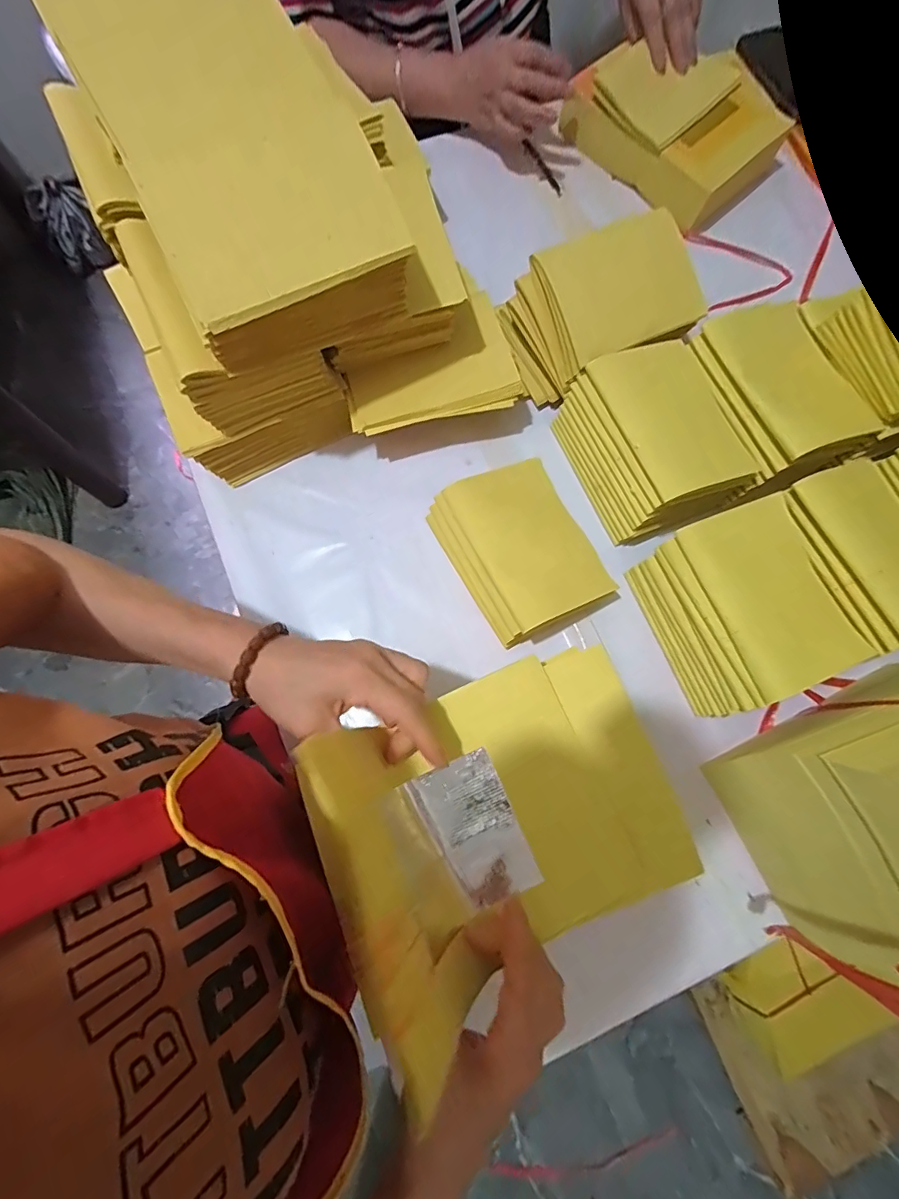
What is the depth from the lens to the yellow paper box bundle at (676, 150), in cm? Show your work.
Edges: (600, 59), (758, 182)
Physical size across the view ≈ 25.0 cm
Apparent size = √((758 - 600)² + (182 - 59)²) = 200 px
Focal length ≈ 500 px
Distance from the camera = focal length × physical size / apparent size = 500 × 25.0 / 200 = 62.5 cm
